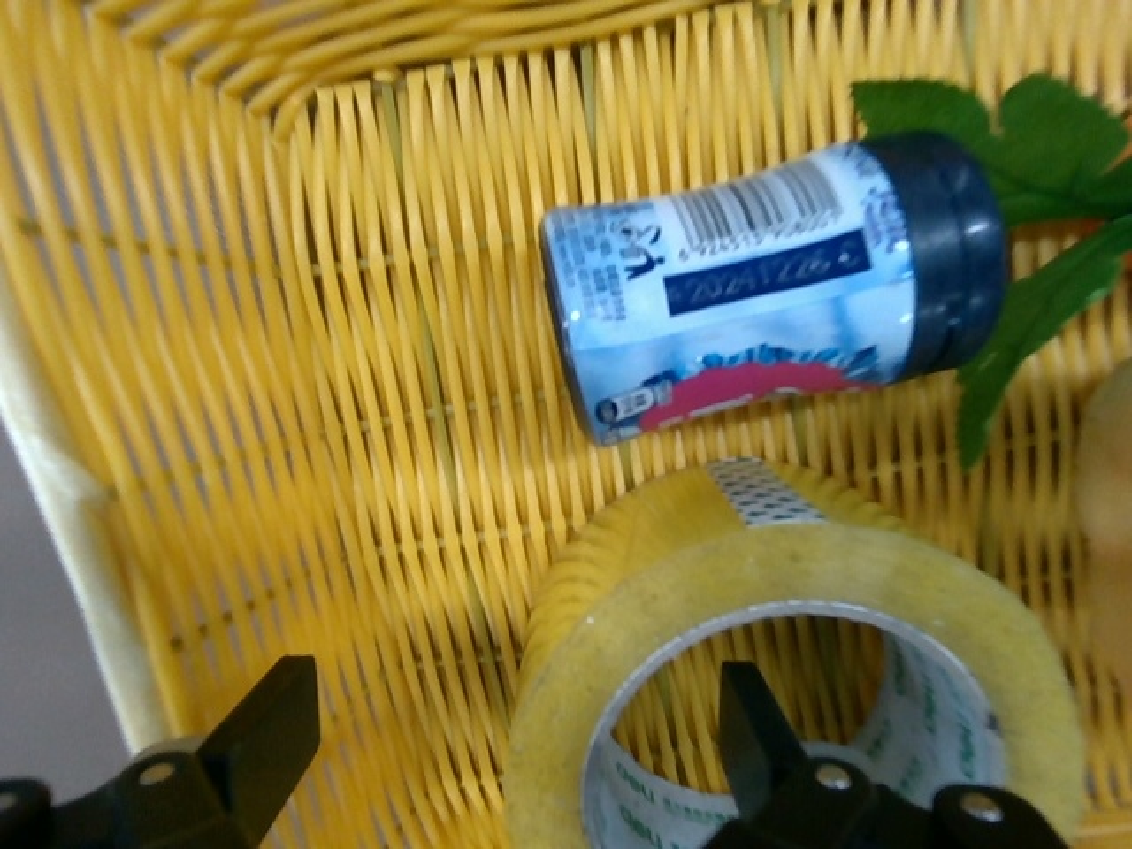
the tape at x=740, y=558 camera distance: 4.8in.
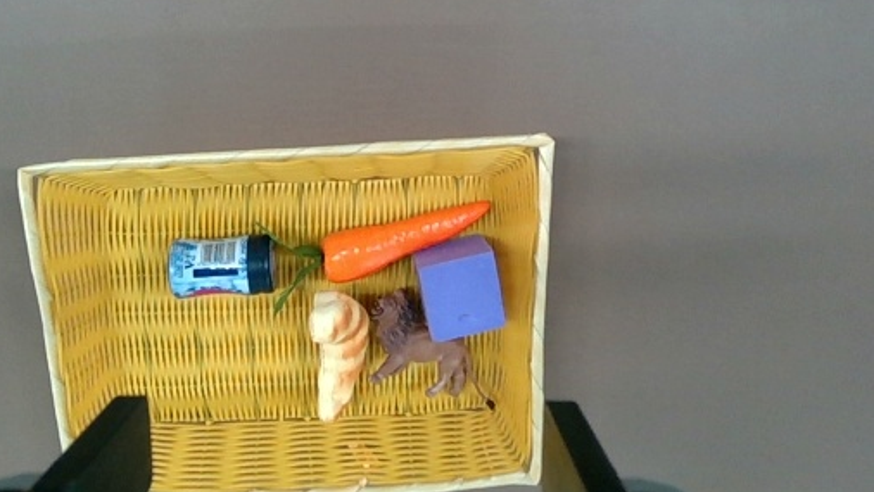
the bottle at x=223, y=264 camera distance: 20.2in.
